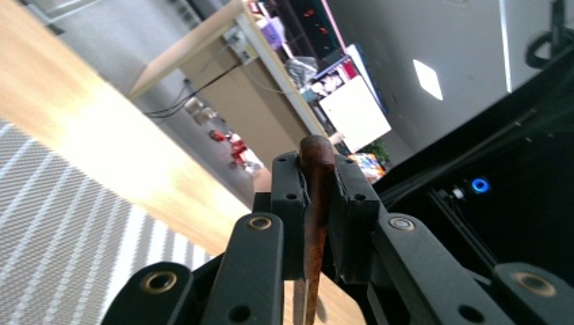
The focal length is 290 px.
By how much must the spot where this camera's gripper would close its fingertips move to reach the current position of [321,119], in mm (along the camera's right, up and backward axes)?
(233, 310, -1961)

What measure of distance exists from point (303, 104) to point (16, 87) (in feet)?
4.676

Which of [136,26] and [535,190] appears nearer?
[535,190]

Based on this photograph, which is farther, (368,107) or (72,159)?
(368,107)

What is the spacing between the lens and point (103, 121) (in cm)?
24.6

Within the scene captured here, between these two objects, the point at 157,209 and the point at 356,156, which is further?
the point at 356,156

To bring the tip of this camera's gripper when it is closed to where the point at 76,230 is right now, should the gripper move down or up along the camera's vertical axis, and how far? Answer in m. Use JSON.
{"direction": "down", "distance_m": 0.033}

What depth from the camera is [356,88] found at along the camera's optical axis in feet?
6.583

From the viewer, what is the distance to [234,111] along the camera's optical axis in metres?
1.563

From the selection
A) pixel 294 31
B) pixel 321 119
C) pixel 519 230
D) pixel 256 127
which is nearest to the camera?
pixel 519 230

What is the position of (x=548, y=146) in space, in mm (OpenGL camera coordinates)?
(1191, 72, -1326)

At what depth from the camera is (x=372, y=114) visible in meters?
2.088

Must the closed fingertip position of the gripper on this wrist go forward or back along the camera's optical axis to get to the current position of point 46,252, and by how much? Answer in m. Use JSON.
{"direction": "forward", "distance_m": 0.039}

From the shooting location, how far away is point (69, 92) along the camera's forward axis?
229 millimetres

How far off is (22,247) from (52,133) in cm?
8.3

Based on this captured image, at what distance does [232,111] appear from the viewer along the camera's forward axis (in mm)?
1561

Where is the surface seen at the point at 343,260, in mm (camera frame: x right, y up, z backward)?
(16, -27, -81)

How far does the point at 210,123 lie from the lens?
7.522 ft

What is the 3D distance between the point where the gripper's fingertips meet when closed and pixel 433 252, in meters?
0.058

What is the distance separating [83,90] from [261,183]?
7.083 ft

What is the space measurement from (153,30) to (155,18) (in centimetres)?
25.8

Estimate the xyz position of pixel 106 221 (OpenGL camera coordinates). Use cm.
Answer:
(-12.1, -3.9, -19.5)

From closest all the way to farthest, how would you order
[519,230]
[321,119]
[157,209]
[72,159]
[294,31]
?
[72,159] < [157,209] < [519,230] < [294,31] < [321,119]

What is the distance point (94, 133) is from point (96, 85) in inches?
2.36

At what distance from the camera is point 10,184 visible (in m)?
0.155

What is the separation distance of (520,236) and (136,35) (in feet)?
8.004

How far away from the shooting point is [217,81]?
1456mm
